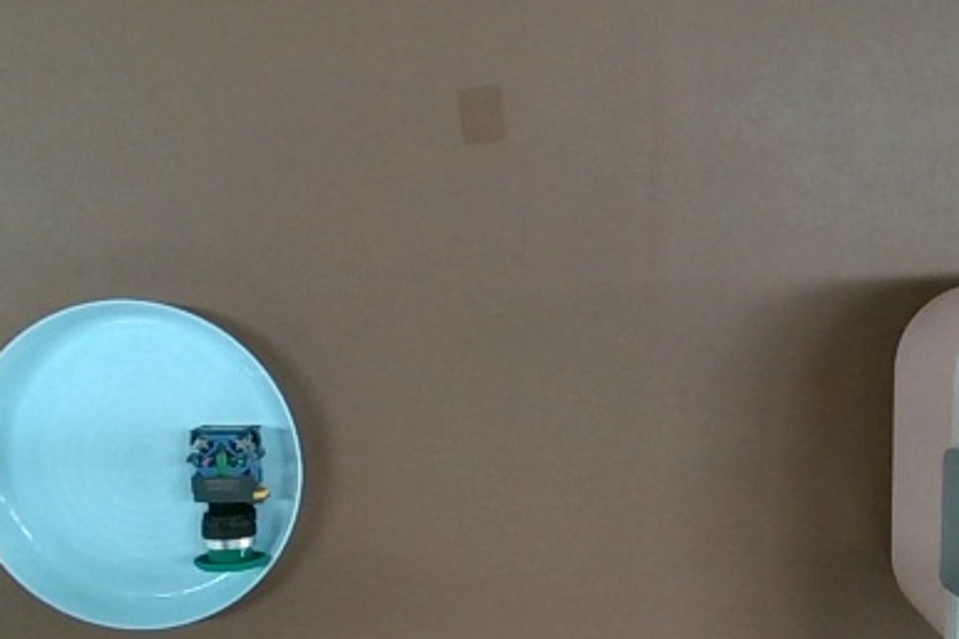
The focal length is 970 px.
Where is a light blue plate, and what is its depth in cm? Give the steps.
Location: (83, 413)
Opposite edges: (131, 302), (131, 627)
Size in pixels = 627 − 302 = 325 px
Actual size ≈ 18.2 cm
Distance from the camera = focal length × actual size / size in pixels = 970 × 18.2 / 325 = 54.3 cm
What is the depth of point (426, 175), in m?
0.523
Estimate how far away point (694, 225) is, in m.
0.533
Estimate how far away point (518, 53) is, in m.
0.515
